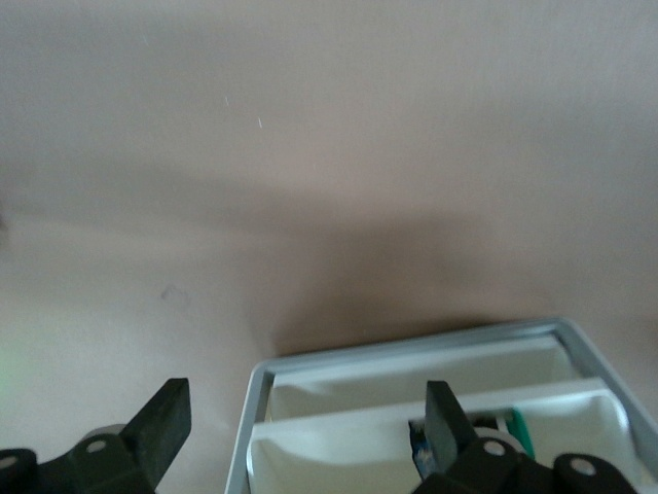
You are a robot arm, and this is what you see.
**Question:** In terms of distance from the camera, does the surface at (352, 286) exceed the surface at (153, 406)?
**Answer:** yep

**Question:** What depth does the camera see the surface at (555, 184) at? Tell me briefly.
**Answer:** Somewhere near 283 mm.

**Question:** How far does the camera sit from the surface at (212, 102)? Tell me briefly.
**Answer:** The surface at (212, 102) sits about 266 mm away.

**Question:** Order the surface at (249, 263) and the surface at (117, 461) by distance to the camera: which is closest? Tell me briefly.
**Answer:** I'd say the surface at (117, 461).

